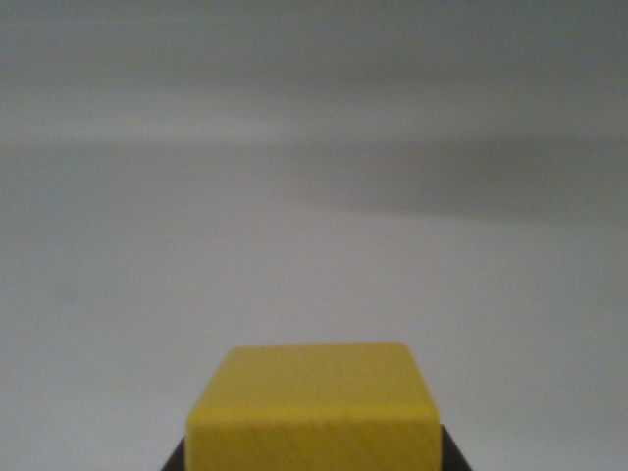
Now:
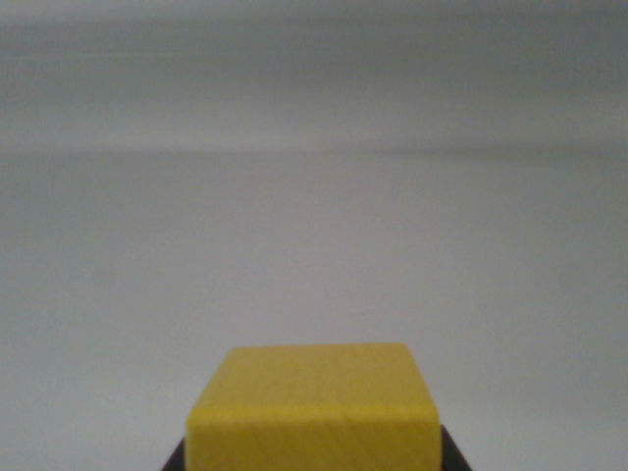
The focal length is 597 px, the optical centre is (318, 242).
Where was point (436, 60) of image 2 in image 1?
[453, 34]
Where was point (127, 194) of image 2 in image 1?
[88, 194]
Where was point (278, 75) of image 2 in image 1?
[266, 52]
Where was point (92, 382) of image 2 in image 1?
[50, 413]
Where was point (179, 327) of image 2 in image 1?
[150, 349]
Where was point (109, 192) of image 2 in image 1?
[68, 191]
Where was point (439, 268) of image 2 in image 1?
[455, 281]
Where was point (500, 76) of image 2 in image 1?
[530, 53]
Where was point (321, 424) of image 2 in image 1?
moved
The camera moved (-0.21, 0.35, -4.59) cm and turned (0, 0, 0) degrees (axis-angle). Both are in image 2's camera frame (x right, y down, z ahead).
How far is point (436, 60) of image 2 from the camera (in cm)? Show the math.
Same point in image 1: (453, 34)
Lens distortion: small
Without the rotation = (453, 34) rotated by (0, 0, 0) degrees = (453, 34)
Parallax in y = 34 - 60 = -26 px
Pixels from centre = 34 - 242 = -208 px
Depth = (focal length * move down - pixels from centre * move ahead) / parallax = (597 * 0.35 - (-208) * (-4.59)) / (-26) = (208.95 - 954.72) / (-26) = -745.77 / (-26) = 28.7 cm
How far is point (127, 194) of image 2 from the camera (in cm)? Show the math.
Same point in image 1: (88, 194)
Lens distortion: small
Without the rotation = (88, 194) rotated by (0, 0, 0) degrees = (88, 194)
Parallax in x = 88 - 127 = -39 px
Pixels from centre = 88 - 318 = -230 px
Depth = (focal length * move right - pixels from centre * move ahead) / parallax = (597 * (-0.21) - (-230) * (-4.59)) / (-39) = (-125.37 - 1055.7) / (-39) = -1181.07 / (-39) = 30.3 cm
